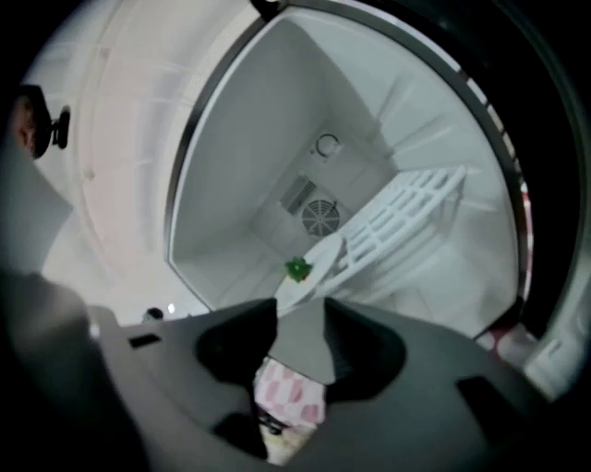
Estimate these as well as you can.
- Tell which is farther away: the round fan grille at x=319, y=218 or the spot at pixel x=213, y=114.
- the round fan grille at x=319, y=218
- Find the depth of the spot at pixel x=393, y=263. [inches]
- 11.2 inches
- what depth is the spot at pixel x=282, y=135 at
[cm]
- 18.4 centimetres
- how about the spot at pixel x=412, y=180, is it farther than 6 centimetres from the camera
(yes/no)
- yes
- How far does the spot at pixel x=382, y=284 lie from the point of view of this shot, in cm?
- 30.8 centimetres
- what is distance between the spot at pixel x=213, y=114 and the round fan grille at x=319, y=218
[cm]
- 24.5 centimetres
